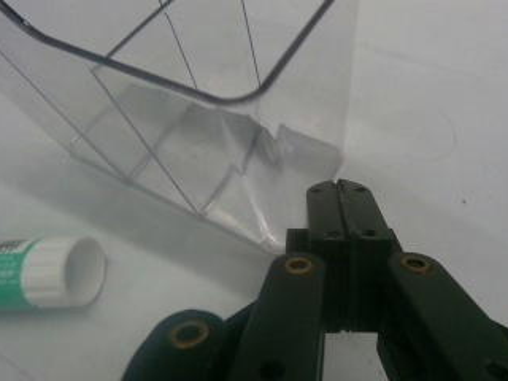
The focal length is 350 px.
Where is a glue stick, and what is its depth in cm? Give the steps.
Pixel: (27, 273)
Edges: (36, 240), (36, 307)
Apparent size = 307 − 240 = 67 px
Physical size ≈ 2.3 cm
Distance from the camera = focal length × physical size / apparent size = 350 × 2.3 / 67 = 12.0 cm
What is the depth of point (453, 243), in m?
0.14
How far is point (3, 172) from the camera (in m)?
0.17
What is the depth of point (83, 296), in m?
0.12
